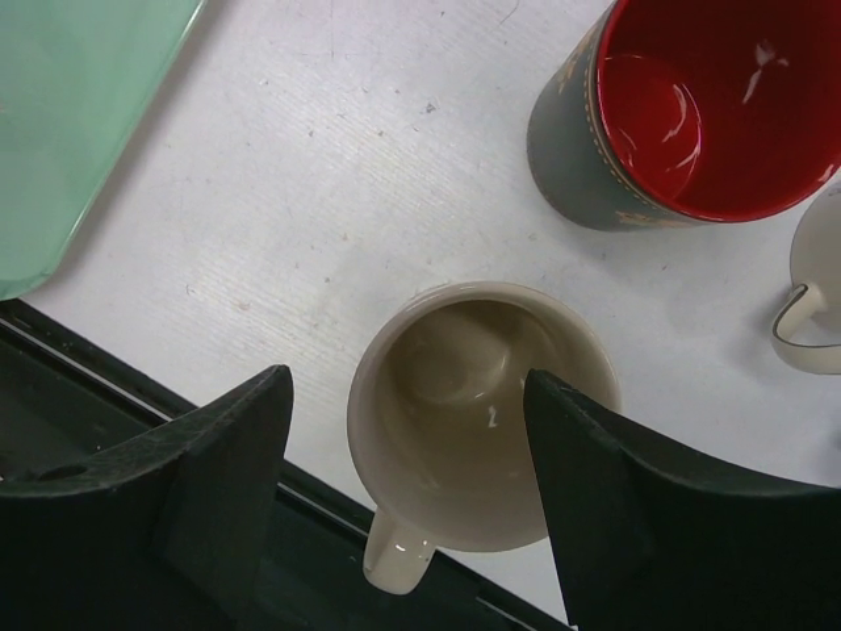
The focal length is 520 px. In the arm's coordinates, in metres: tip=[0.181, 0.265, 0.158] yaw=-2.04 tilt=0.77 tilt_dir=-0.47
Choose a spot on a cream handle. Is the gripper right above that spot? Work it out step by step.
Cream handle: at (398, 552)
Where the gripper would land: (410, 322)
Error right in the picture ≈ -0.004 m
Error up in the picture ≈ -0.072 m
Picture right, in the arm's axes = (cos(yaw), sin(yaw)) = (cos(-2.04), sin(-2.04)) = (-0.452, -0.892)
Picture up, in the arm's axes = (-sin(yaw), cos(yaw)) = (0.892, -0.452)
Move = error right · picture right + error up · picture up = -0.004 · (-0.452, -0.892) + (-0.072) · (0.892, -0.452) = (-0.062, 0.036) m
Target = tip + move = (0.181, 0.265) + (-0.062, 0.036) = (0.119, 0.301) m
Length of the move = √((-0.062)² + 0.036²) = 0.072 m
Lined up (within 0.02 m)? 0.072 ≥ 0.02, so no
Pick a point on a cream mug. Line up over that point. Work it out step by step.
Cream mug: at (439, 400)
Where the gripper would land: (410, 322)
Error right in the picture ≈ 0.017 m
Error up in the picture ≈ -0.045 m
Picture right, in the arm's axes = (cos(yaw), sin(yaw)) = (cos(-2.04), sin(-2.04)) = (-0.452, -0.892)
Picture up, in the arm's axes = (-sin(yaw), cos(yaw)) = (0.892, -0.452)
Move = error right · picture right + error up · picture up = 0.017 · (-0.452, -0.892) + (-0.045) · (0.892, -0.452) = (-0.048, 0.005) m
Target = tip + move = (0.181, 0.265) + (-0.048, 0.005) = (0.133, 0.270) m
Length of the move = √((-0.048)² + 0.005²) = 0.048 m
Lined up before the move (within 0.02 m)? 0.048 ≥ 0.02, so no
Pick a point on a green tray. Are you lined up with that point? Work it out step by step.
Green tray: at (83, 62)
Where the gripper would land: (410, 322)
Error right in the picture ≈ -0.181 m
Error up in the picture ≈ 0.143 m
Picture right, in the arm's axes = (cos(yaw), sin(yaw)) = (cos(-2.04), sin(-2.04)) = (-0.452, -0.892)
Picture up, in the arm's axes = (-sin(yaw), cos(yaw)) = (0.892, -0.452)
Move = error right · picture right + error up · picture up = -0.181 · (-0.452, -0.892) + 0.143 · (0.892, -0.452) = (0.209, 0.097) m
Target = tip + move = (0.181, 0.265) + (0.209, 0.097) = (0.390, 0.362) m
Length of the move = √(0.209² + 0.097²) = 0.230 m
Lined up (within 0.02 m)? 0.230 ≥ 0.02, so no
